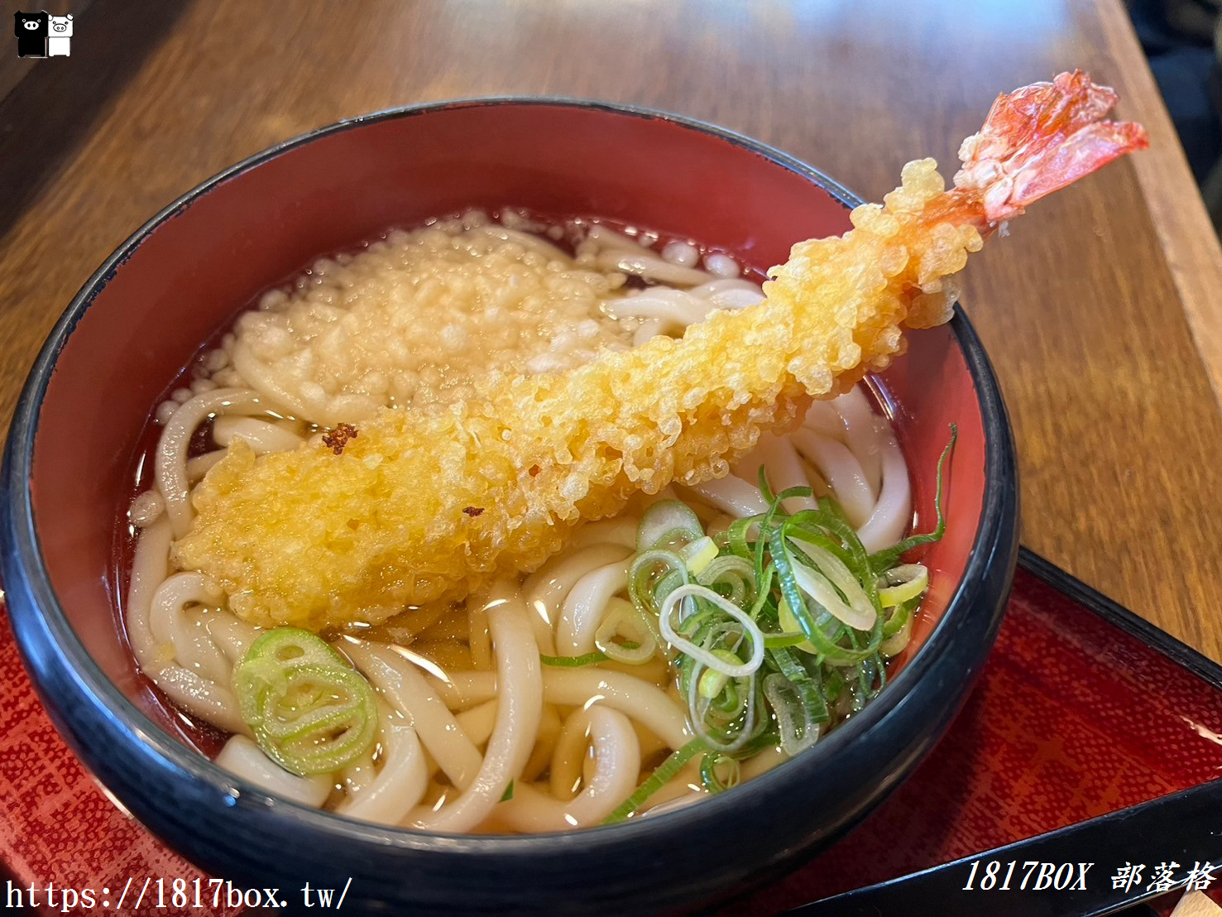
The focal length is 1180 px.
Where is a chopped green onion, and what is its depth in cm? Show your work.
Location: (304, 702)
Opposite edges: (252, 643), (355, 760)
Apparent span = sqrt((355 - 252)^2 + (760 - 643)^2) = 156 px
Physical span: about 2.3 cm
Distance from the camera = focal length * physical span / apparent span = 1180 * 2.3 / 156 = 17.4 cm
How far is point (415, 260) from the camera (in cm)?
23.9
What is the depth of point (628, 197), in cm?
24.3
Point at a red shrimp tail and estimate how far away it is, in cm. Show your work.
Location: (1042, 143)
Opposite edges: (957, 187), (1116, 99)
Apparent span = sqrt((1116 - 957)^2 + (187 - 99)^2) = 182 px
Physical span: about 2.8 cm
Distance from the camera = focal length * physical span / apparent span = 1180 * 2.8 / 182 = 18.2 cm
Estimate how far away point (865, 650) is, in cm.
17.4
